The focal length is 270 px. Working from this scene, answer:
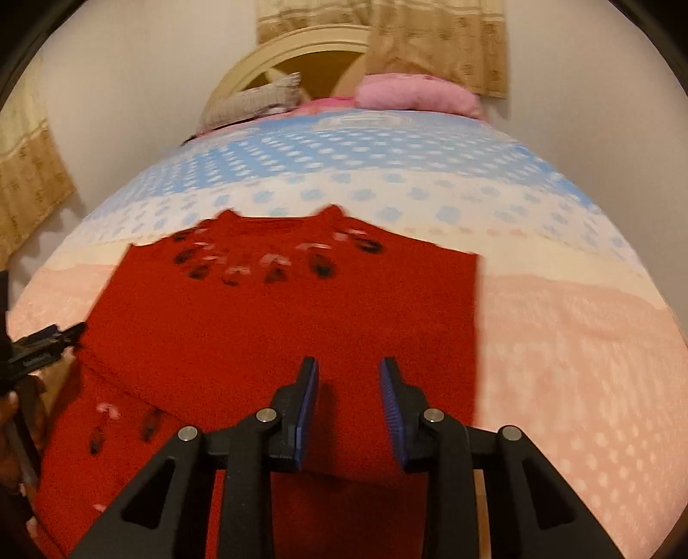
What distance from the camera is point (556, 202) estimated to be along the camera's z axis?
308mm

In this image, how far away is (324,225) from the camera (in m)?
0.268

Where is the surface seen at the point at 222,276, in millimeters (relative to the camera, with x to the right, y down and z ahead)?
(-118, -18, 231)

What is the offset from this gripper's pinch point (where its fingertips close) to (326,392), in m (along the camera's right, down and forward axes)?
(-0.013, 0.019, 0.014)

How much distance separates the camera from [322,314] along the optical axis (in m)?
0.185

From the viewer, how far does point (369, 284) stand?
0.205 metres

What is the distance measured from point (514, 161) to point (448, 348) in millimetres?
521

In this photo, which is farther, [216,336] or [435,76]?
[435,76]

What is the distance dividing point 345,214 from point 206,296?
17.5 cm

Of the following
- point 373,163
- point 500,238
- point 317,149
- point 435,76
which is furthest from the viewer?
point 435,76

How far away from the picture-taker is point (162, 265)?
0.831 ft

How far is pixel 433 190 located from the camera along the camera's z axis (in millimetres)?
322

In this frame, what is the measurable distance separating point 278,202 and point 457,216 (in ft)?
0.748

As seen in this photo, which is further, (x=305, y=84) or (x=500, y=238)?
(x=305, y=84)

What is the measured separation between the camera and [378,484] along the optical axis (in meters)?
0.106

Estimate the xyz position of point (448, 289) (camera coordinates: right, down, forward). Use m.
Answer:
(0.077, -0.005, 0.191)

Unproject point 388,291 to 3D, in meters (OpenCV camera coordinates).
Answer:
(0.031, -0.003, 0.197)

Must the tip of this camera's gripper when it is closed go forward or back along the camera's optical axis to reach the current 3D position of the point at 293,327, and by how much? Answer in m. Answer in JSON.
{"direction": "forward", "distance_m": 0.048}

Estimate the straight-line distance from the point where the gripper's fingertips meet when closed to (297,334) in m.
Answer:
0.055

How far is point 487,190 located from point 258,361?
1.179ft

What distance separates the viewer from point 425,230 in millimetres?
261

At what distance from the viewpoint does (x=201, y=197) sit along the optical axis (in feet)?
1.285

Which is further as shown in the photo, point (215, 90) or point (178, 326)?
point (215, 90)

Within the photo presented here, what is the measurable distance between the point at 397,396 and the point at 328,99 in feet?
5.196

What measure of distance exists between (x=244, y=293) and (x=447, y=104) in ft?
3.698

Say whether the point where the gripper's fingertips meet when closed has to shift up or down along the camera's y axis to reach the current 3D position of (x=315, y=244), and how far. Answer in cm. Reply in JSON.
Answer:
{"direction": "up", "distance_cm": 8.5}

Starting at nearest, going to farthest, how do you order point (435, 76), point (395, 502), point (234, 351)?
1. point (395, 502)
2. point (234, 351)
3. point (435, 76)
